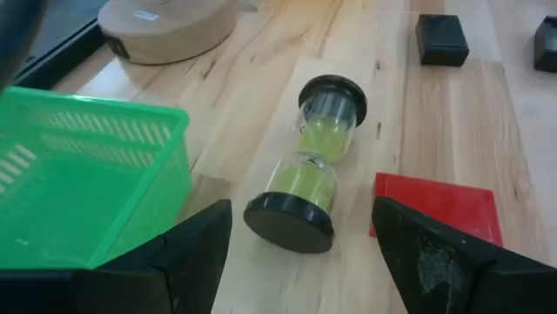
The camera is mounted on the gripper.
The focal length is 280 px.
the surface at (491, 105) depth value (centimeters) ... 21
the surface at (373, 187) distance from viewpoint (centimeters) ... 17
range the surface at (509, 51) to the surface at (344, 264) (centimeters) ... 25
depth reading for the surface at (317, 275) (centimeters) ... 15
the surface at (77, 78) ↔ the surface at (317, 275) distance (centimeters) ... 30
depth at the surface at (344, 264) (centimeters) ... 15
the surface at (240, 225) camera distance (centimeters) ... 17
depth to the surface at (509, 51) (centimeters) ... 25
